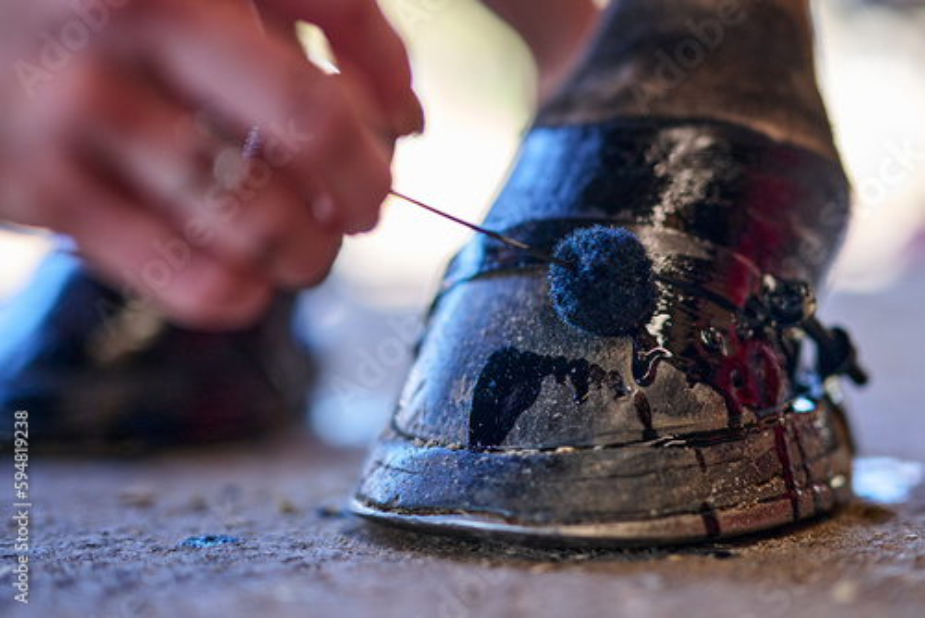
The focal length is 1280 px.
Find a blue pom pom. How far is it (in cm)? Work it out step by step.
Location: (604, 282)
Endpoints: (578, 230), (629, 332)
Apparent size = √((629 − 578)² + (332 − 230)²) = 114 px
Real size ≈ 3.1 cm
Depth = focal length × real size / apparent size = 1280 × 3.1 / 114 = 34.8 cm
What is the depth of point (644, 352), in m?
0.354
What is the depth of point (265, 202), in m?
0.375
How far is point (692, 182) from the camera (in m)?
0.386
